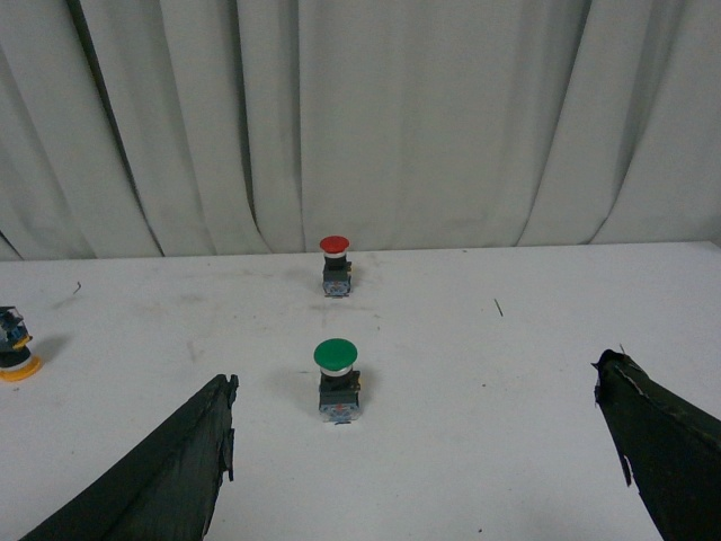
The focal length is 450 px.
Looking down the gripper's axis, the fingertips are behind the green button by 227mm.
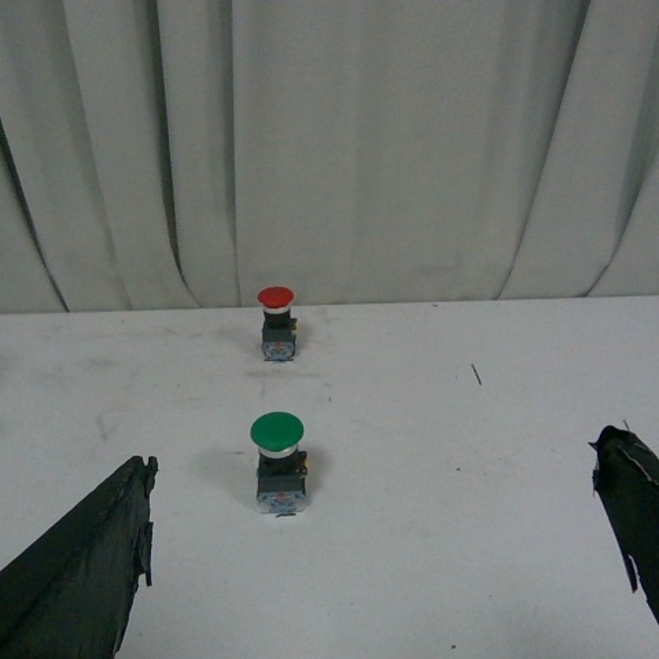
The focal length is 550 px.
Looking down the gripper's axis, the fingertips are behind the green button by 227mm.
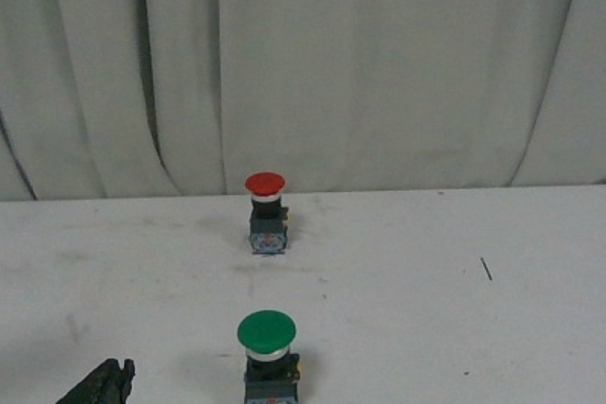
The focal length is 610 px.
Looking down the gripper's axis, the fingertips are behind the green button by 227mm.
